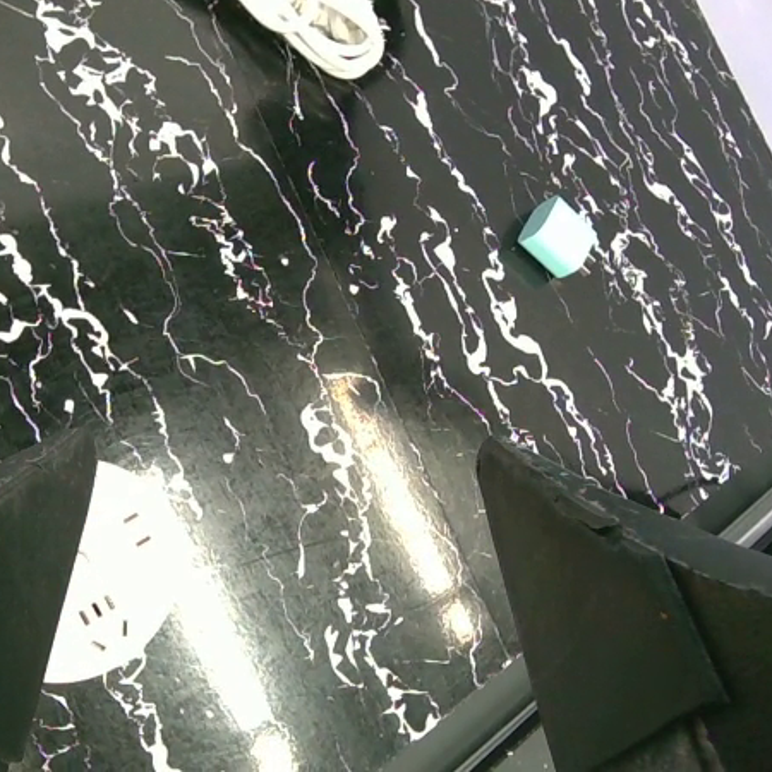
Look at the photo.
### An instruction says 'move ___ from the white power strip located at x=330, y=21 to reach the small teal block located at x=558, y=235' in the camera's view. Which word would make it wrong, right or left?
left

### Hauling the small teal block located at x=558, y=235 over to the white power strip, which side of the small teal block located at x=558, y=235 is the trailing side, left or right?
right

